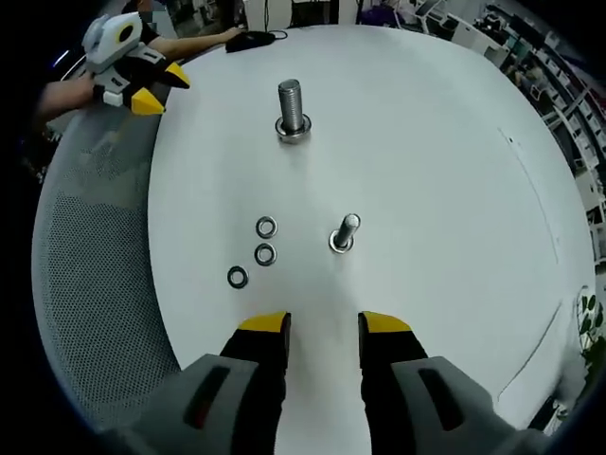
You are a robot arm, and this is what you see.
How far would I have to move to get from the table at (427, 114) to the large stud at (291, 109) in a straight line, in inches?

Straight line: 7.7 inches.

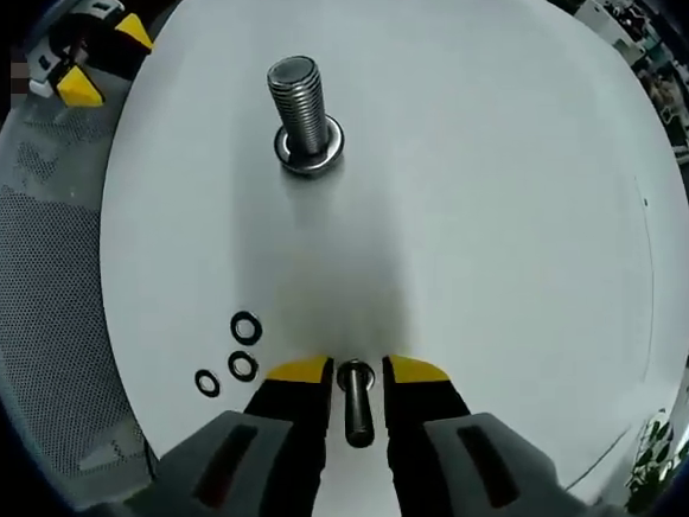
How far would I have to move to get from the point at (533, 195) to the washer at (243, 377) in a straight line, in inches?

Straight line: 8.6 inches.

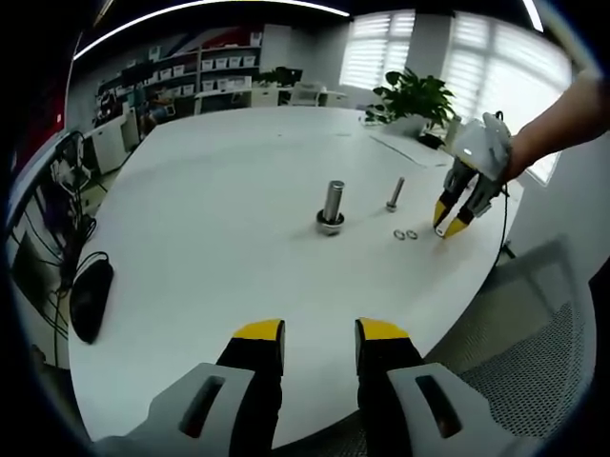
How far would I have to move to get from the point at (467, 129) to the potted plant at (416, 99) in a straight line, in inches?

Straight line: 31.3 inches.

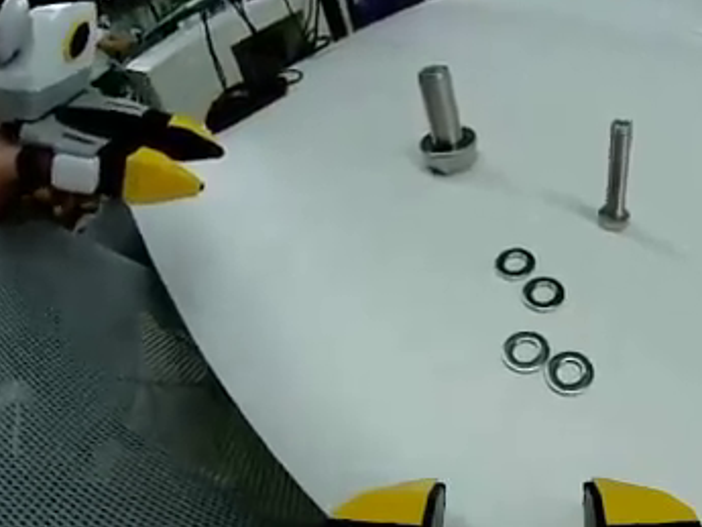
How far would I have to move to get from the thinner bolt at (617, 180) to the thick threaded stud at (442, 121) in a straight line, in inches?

Straight line: 4.5 inches.

